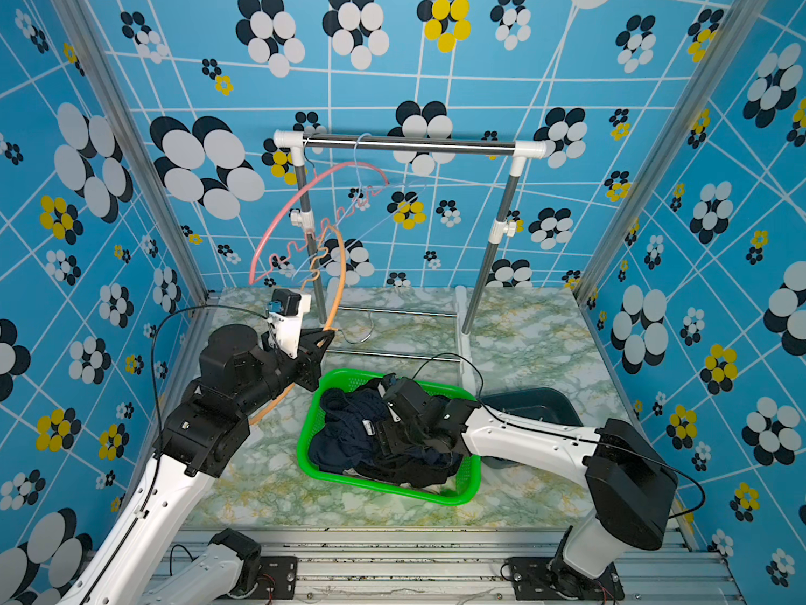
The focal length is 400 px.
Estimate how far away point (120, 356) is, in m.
0.882
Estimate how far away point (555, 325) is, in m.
1.153
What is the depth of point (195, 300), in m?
1.244
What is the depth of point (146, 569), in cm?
40.8
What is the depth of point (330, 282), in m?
1.207
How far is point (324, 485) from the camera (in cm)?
86.9
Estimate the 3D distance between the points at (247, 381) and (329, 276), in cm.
76.9
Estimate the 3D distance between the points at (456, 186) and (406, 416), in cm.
61.7
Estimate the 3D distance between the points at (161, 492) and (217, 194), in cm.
79.8
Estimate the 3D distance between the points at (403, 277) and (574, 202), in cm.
49.9
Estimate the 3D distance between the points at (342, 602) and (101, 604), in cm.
47.6
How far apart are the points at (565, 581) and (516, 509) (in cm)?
19.0
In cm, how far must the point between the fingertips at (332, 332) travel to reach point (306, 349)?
10.0
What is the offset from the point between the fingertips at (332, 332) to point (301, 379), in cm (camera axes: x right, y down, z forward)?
-4.0, 6.9, -6.6
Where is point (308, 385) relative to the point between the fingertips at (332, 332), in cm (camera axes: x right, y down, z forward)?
-2.9, 7.7, -7.1
